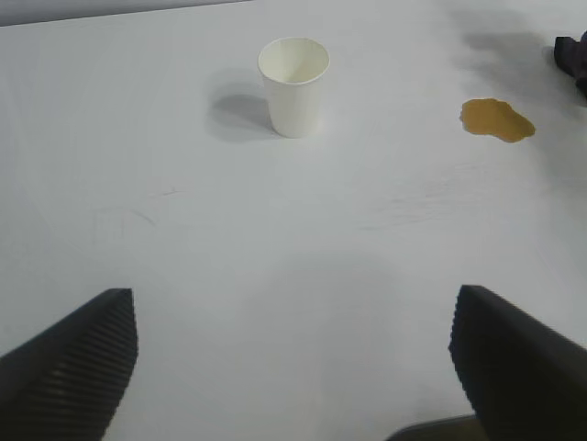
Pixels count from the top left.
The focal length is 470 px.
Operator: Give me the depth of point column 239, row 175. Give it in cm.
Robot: 47.7cm
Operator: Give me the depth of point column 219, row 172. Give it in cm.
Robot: 48.0cm
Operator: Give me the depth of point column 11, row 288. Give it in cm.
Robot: 40.2cm
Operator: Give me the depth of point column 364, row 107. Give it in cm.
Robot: 53.7cm
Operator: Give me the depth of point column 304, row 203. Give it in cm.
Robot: 45.5cm
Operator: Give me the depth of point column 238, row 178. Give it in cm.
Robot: 47.5cm
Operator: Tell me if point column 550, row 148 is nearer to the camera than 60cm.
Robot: yes
